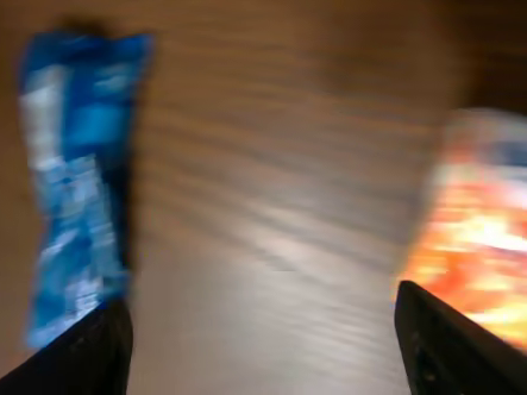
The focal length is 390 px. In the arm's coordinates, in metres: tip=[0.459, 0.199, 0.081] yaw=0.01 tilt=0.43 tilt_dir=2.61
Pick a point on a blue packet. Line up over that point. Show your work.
Blue packet: at (82, 73)
Going straight down, the gripper lands at: (324, 217)
Gap right in the picture ≈ -0.107 m
Gap up in the picture ≈ 0.064 m
Picture right, in the arm's axes = (cos(yaw), sin(yaw)) = (cos(0.01), sin(0.01)) = (1.000, 0.010)
Picture up, in the arm's axes = (-sin(yaw), cos(yaw)) = (-0.010, 1.000)
Move = gap right × picture right + gap up × picture up = -0.107 × (1.000, 0.010) + 0.064 × (-0.010, 1.000) = (-0.108, 0.063) m
Goal = tip + move = (0.459, 0.199) + (-0.108, 0.063) = (0.351, 0.262) m
Length of the move = √((-0.108)² + 0.063²) = 0.125 m
Already lined up (within 0.02 m)? 0.125 ≥ 0.02, so no
